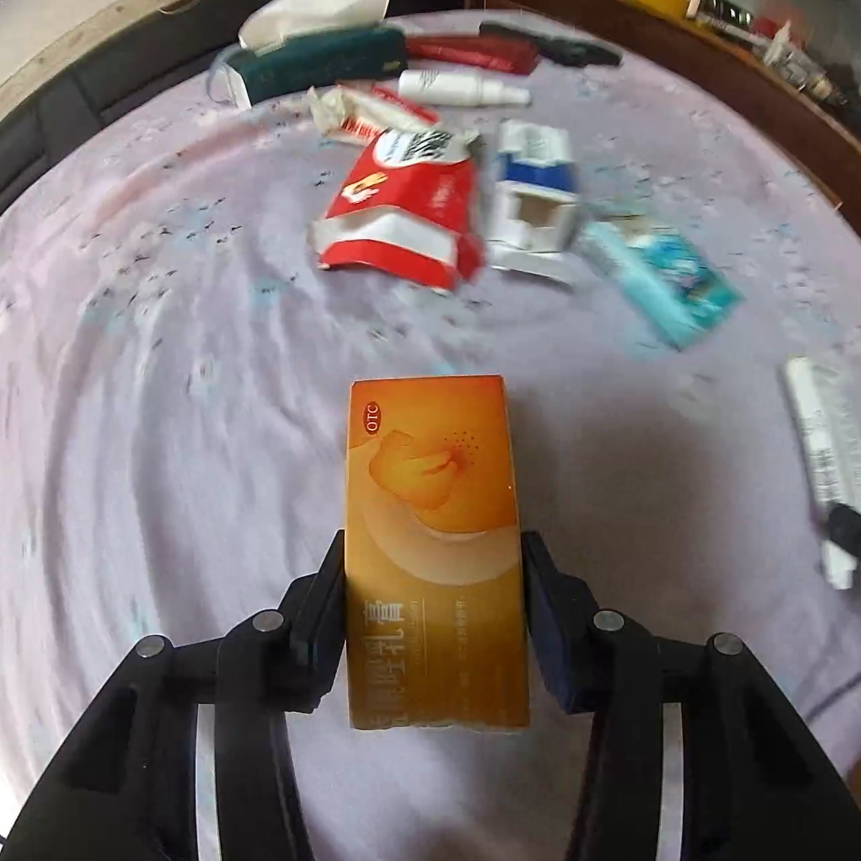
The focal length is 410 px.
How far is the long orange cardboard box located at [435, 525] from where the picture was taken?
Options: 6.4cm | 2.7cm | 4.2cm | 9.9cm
9.9cm
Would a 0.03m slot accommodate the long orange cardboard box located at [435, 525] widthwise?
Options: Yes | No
No
